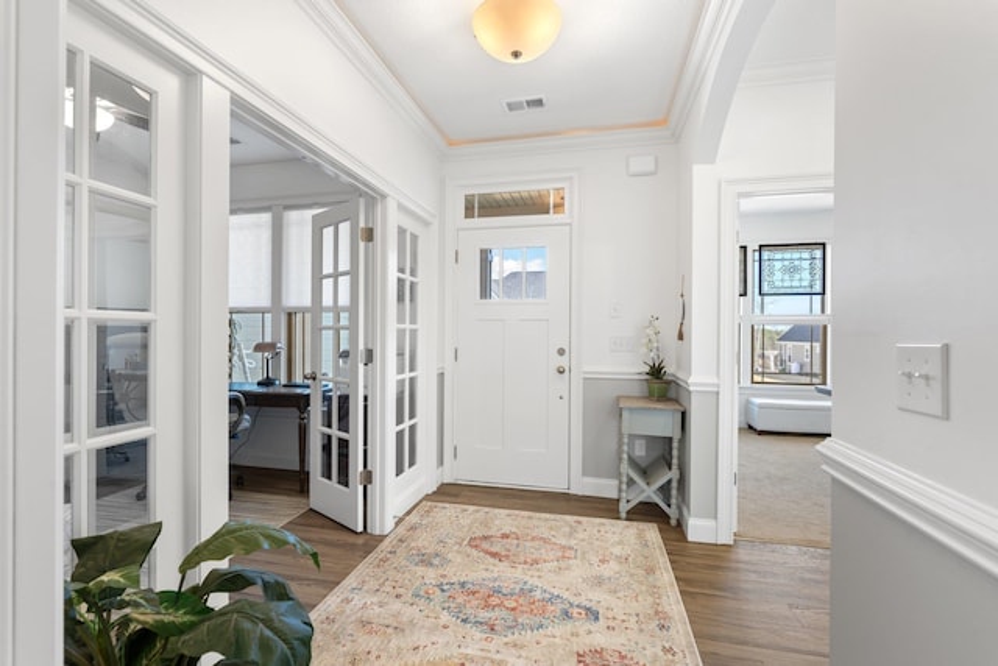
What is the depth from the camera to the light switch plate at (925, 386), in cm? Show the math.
Edges: (923, 343), (923, 415)
True span across the view ≈ 11.3 cm
Apparent span = 415 − 343 = 72 px
Focal length ≈ 470 px
Depth = focal length × true span ÷ apparent span = 470 × 11.3 ÷ 72 = 73.8 cm
